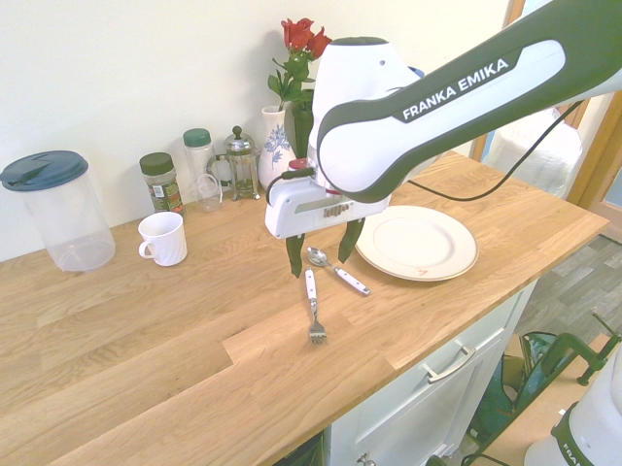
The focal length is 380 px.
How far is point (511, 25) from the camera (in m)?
0.267
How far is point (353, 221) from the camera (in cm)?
59.7
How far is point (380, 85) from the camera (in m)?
0.421
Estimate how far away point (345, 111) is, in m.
0.349
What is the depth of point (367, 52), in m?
0.406
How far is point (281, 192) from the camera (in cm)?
49.5
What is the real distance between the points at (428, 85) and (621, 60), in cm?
12.0
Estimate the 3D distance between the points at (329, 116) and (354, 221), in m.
0.252
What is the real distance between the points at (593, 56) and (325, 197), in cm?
33.5
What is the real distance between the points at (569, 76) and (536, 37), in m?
0.033
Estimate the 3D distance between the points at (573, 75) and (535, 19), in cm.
4.4
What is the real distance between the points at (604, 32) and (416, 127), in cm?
12.8
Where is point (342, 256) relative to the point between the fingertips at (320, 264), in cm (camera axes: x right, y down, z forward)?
3.8, -1.2, 1.0
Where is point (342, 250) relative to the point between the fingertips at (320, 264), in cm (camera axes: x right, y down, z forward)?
3.8, -2.2, 0.6
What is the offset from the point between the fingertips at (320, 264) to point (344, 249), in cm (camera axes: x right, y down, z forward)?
4.0, -2.6, -0.1
